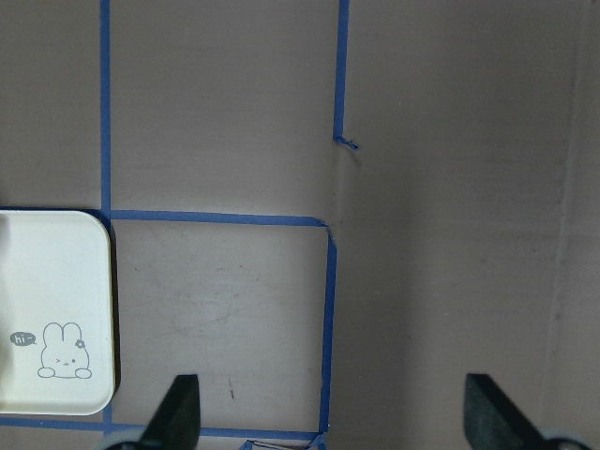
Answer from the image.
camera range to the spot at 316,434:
485 mm.
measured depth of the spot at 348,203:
456 mm.
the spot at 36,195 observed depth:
459 mm.
